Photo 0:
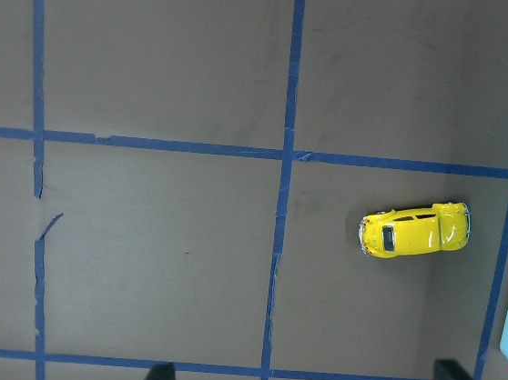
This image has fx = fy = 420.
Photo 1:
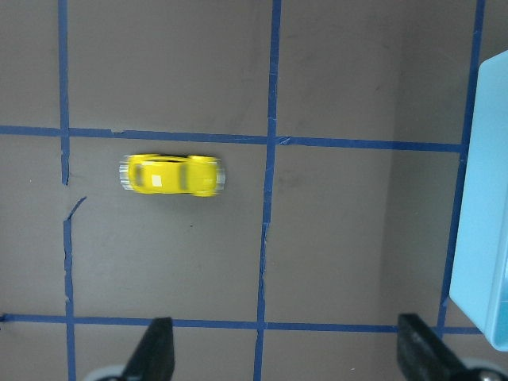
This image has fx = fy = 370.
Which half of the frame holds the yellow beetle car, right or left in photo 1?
Left
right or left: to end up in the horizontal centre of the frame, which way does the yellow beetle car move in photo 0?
Left
